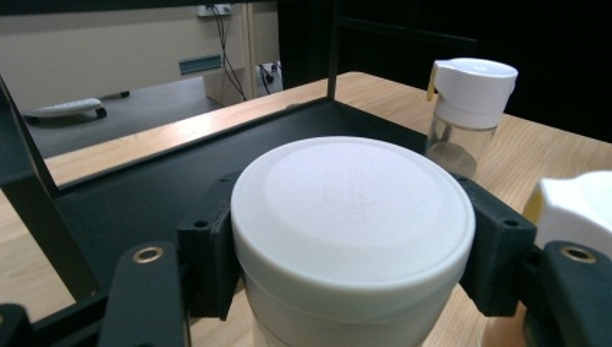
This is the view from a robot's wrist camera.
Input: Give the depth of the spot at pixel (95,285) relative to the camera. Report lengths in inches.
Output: 5.3 in
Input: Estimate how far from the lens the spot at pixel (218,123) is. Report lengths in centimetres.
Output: 46.1 cm
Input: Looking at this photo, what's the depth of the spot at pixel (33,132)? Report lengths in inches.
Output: 69.4 in
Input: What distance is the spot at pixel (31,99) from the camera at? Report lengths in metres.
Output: 1.188 m
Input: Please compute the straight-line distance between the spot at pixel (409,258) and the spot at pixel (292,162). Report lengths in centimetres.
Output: 3.9 cm
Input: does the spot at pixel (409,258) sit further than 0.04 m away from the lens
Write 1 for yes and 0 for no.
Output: 1
